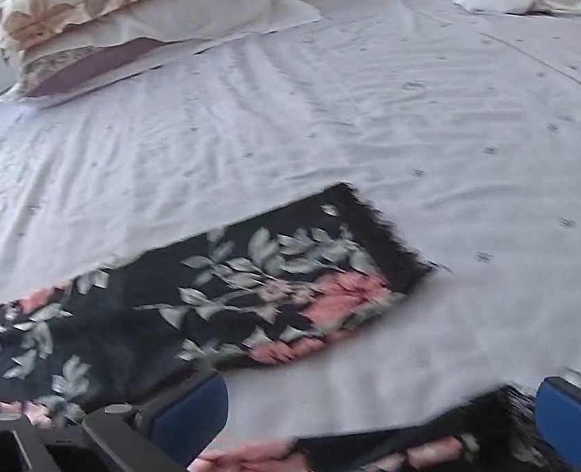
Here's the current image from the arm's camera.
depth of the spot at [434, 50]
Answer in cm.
78.7
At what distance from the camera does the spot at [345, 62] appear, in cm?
83.8
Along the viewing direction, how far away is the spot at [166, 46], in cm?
113.7
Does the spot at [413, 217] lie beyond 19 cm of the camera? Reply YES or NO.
YES
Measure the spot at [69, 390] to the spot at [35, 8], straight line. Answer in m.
1.007
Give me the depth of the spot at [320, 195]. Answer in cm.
52.0
